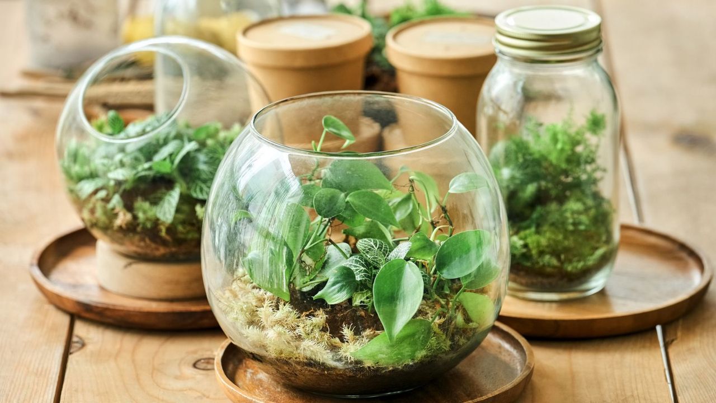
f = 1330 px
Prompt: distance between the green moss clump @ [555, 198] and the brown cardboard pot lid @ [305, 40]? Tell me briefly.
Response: approx 270 mm

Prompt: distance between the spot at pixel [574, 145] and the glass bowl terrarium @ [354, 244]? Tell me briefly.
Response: approx 210 mm

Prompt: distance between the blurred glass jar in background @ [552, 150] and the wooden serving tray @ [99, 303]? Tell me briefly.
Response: approx 339 mm

